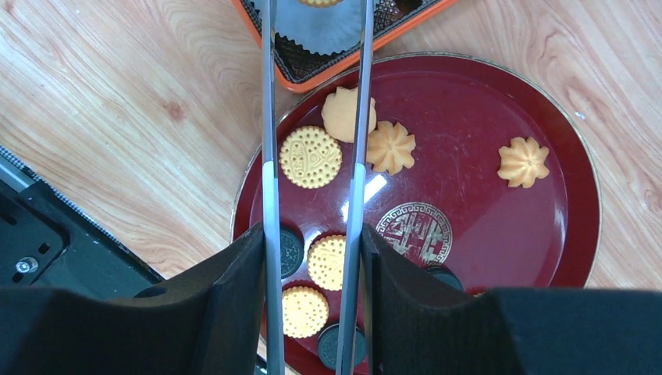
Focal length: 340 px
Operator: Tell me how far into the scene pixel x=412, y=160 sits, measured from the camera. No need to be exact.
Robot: It's 27 centimetres away.
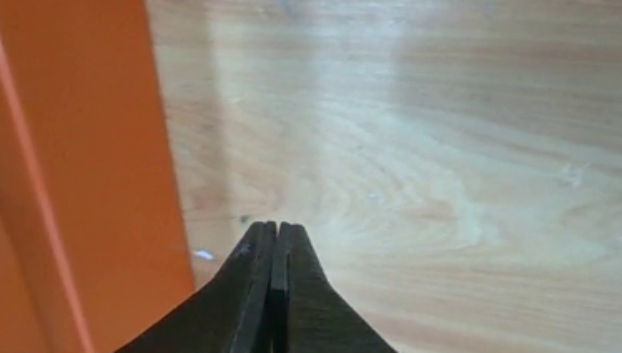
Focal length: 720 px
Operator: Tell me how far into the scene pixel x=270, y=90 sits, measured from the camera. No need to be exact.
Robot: It's 19 centimetres away.
